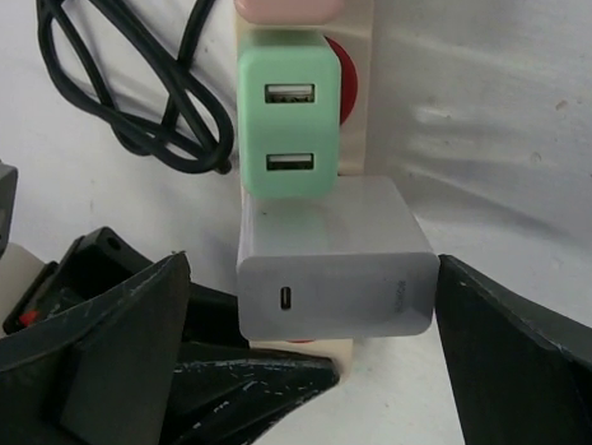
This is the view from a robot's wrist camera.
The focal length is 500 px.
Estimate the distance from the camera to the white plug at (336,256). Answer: Somewhere near 12.8 cm.
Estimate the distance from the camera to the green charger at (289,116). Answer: Somewhere near 12.9 cm.
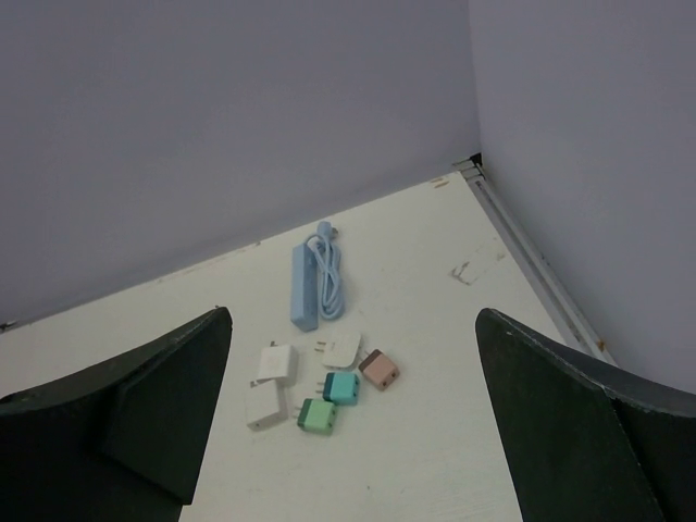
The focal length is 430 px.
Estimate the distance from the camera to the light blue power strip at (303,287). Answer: Somewhere near 72.5 cm.
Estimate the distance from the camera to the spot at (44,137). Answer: Somewhere near 71.1 cm.
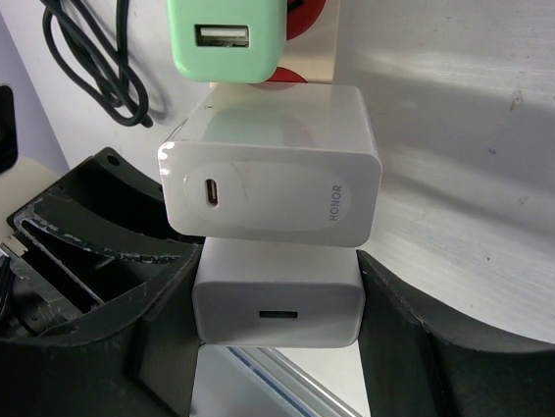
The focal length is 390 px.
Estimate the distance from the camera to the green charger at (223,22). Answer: Somewhere near 10.2 cm.
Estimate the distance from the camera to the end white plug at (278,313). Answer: Somewhere near 11.9 cm.
